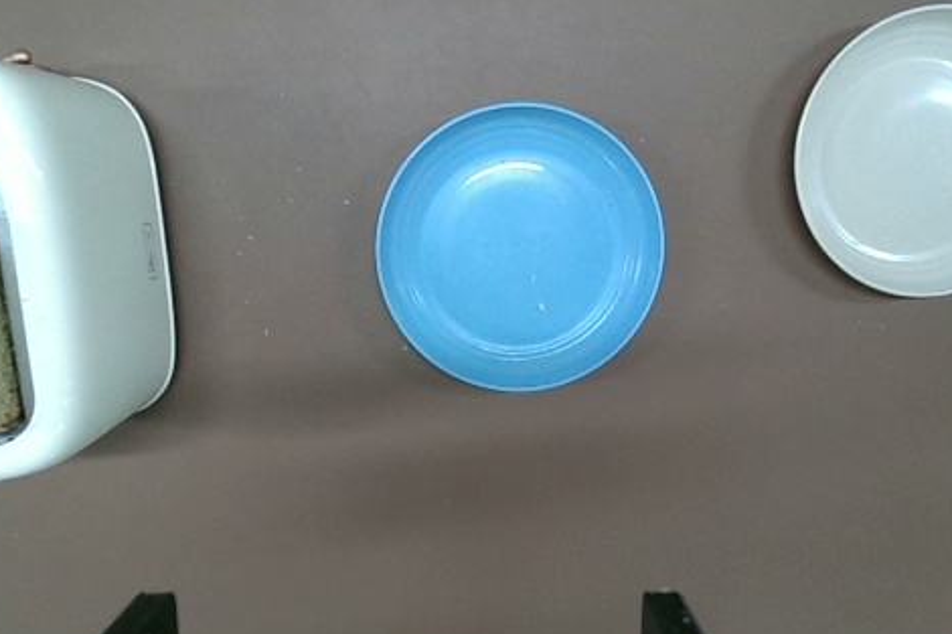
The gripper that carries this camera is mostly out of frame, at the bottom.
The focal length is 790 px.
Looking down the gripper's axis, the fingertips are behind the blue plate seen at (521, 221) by 40 centimetres.
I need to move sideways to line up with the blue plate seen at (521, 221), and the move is 5 centimetres to the right.
